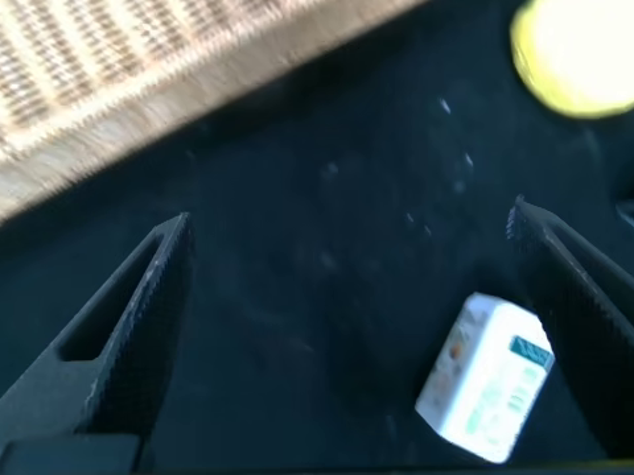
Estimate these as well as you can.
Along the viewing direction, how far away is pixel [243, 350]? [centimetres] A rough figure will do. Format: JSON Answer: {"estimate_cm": 25}
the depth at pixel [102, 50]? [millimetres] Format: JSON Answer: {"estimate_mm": 238}
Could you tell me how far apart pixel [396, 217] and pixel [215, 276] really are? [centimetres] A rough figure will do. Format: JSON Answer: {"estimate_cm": 11}
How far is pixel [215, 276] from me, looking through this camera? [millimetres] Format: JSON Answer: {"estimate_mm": 251}
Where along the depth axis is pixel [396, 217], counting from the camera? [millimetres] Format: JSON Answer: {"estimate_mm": 260}
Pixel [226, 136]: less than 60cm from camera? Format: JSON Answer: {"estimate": true}
